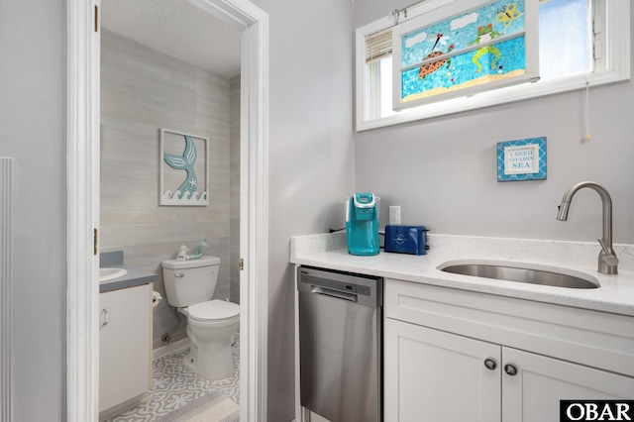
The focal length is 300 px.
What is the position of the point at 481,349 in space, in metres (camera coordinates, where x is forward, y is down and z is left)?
(1.07, 0.49, -0.59)

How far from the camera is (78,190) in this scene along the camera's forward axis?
896mm

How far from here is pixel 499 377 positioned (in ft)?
3.39

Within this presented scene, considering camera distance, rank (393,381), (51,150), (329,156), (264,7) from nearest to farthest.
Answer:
(51,150), (393,381), (264,7), (329,156)

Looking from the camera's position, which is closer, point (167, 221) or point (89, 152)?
point (89, 152)

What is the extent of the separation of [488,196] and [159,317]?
2.67 metres

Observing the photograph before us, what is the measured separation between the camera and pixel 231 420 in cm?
175

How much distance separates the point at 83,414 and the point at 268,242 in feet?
2.91

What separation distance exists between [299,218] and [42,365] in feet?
3.78

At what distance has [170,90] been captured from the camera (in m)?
2.69

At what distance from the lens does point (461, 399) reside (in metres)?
1.11

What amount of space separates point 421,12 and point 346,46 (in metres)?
0.51

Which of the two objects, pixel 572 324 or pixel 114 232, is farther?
pixel 114 232

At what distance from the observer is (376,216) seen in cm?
166

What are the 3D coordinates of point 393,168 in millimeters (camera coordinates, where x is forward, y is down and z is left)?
(1937, -271, -495)

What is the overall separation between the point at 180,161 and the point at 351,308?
214 cm

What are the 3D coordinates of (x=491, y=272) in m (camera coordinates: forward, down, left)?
(1.52, 0.31, -0.89)

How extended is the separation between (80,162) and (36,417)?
2.38ft

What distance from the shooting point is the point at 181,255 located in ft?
8.61

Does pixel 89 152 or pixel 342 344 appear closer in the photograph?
pixel 89 152

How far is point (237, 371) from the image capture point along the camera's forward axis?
90.3 inches

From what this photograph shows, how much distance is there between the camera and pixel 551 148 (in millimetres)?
1438

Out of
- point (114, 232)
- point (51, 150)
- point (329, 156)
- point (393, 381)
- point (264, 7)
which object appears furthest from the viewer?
point (114, 232)
